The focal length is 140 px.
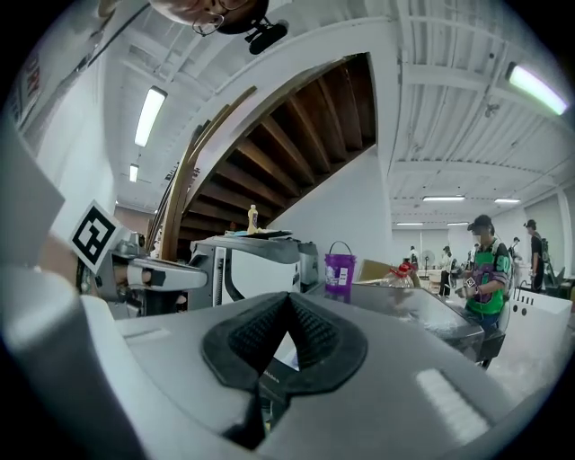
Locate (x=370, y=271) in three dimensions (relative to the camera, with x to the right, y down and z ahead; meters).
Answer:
(0.750, 0.425, 1.121)

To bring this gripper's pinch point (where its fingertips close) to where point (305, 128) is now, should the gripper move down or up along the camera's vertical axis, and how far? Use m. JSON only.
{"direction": "up", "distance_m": 0.938}

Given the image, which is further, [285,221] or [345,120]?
[285,221]

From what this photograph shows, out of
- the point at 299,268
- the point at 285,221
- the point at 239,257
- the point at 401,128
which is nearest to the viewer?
the point at 239,257

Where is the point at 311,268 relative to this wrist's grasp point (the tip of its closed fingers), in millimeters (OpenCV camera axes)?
(231, 390, 1278)

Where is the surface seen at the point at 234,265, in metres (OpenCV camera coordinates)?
(-0.272, 0.193, 0.627)

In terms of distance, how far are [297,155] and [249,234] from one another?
1.013m

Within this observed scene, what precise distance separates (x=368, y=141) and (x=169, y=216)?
8.440 feet

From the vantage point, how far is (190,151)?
1.191 meters

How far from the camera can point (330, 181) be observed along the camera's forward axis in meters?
1.821

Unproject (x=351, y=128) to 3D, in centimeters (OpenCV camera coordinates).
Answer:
(70.5, -112.6, 127.2)

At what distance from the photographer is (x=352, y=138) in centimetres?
143.4

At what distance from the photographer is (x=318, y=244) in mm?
1807

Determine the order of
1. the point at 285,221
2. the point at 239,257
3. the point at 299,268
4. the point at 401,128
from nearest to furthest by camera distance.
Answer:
the point at 239,257, the point at 299,268, the point at 401,128, the point at 285,221

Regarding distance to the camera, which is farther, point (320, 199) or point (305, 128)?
point (320, 199)

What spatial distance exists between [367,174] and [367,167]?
0.360ft

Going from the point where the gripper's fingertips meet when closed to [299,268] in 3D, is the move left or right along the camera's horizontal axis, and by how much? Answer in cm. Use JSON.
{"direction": "right", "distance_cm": 7.2}

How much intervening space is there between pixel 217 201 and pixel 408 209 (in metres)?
5.439

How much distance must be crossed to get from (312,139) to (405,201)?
361.1 centimetres

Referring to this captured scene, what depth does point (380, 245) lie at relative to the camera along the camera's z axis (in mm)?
1495

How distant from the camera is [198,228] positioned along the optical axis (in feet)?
4.937

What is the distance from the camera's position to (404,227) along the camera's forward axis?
178.06 inches

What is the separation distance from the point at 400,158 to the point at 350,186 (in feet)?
4.155

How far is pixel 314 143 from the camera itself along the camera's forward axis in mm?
1255

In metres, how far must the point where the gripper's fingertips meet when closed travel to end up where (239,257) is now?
0.585

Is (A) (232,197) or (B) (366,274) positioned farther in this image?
(A) (232,197)

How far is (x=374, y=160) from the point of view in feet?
5.266
